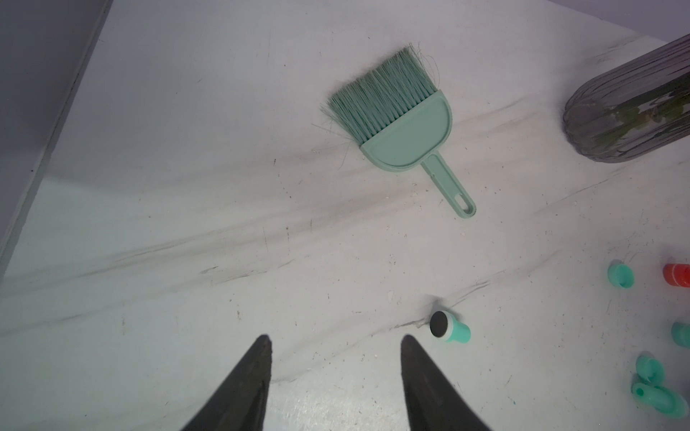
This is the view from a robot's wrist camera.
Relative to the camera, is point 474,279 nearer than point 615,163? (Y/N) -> Y.
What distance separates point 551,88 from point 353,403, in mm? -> Approx. 433 millimeters.
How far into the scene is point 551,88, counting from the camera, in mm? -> Approx. 323 millimeters.
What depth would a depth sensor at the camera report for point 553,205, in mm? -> Approx. 296 millimeters.
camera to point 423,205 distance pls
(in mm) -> Approx. 272 millimeters.
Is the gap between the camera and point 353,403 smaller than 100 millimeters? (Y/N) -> N.
